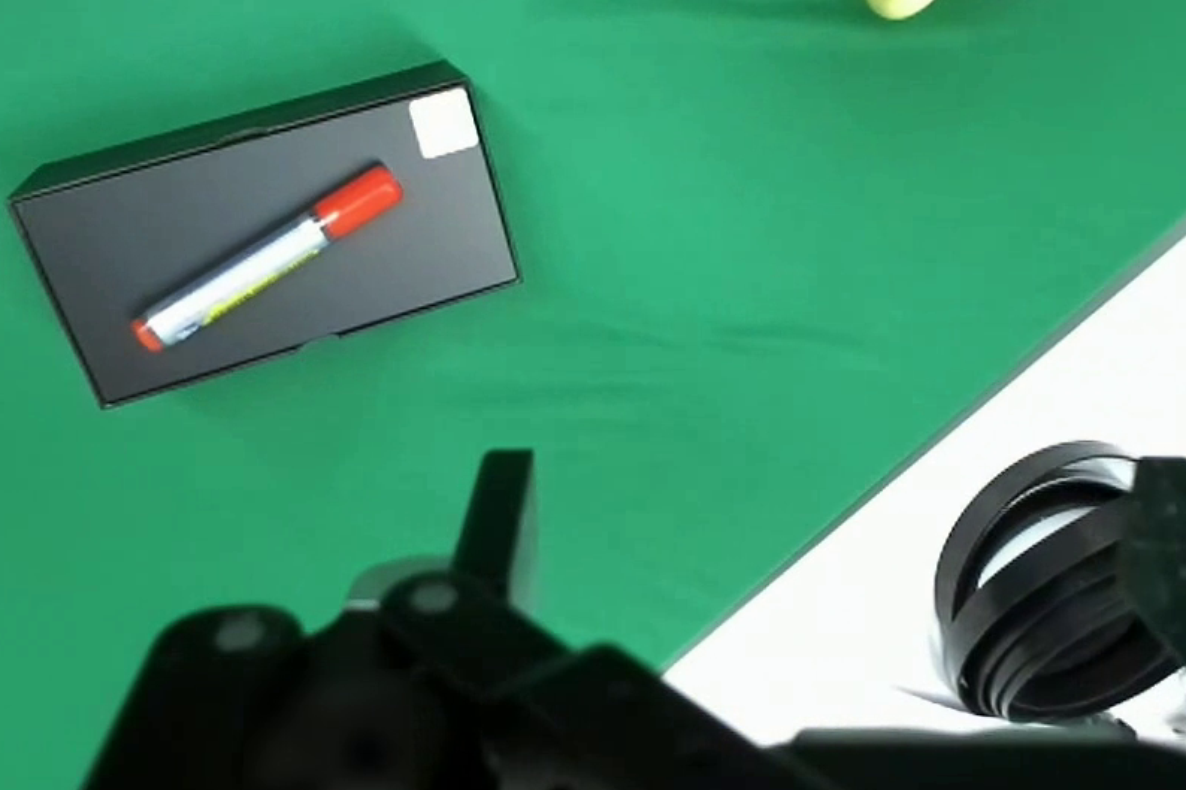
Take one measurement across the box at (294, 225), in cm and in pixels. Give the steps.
Actual span ~ 20.0 cm
Edges: (48, 294), (492, 170)
Span in the image = sqrt((492 - 48)**2 + (294 - 170)**2) = 461 px
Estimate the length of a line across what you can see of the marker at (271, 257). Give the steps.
Actual span ~ 13.1 cm
Edges: (138, 341), (395, 179)
Span in the image = sqrt((395 - 138)**2 + (341 - 179)**2) = 304 px
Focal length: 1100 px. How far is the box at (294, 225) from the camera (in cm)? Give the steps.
Depth = focal length * actual span / span in the image = 1100 * 20.0 / 461 = 47.7 cm
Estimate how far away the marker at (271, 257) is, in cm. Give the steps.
Depth = focal length * actual span / span in the image = 1100 * 13.1 / 304 = 47.4 cm
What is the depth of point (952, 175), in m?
0.670
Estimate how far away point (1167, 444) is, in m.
0.797
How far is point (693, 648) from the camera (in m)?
0.744
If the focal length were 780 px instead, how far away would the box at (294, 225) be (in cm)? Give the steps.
Depth = focal length * actual span / span in the image = 780 * 20.0 / 461 = 33.8 cm
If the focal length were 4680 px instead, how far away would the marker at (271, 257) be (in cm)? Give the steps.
Depth = focal length * actual span / span in the image = 4680 * 13.1 / 304 = 201.7 cm
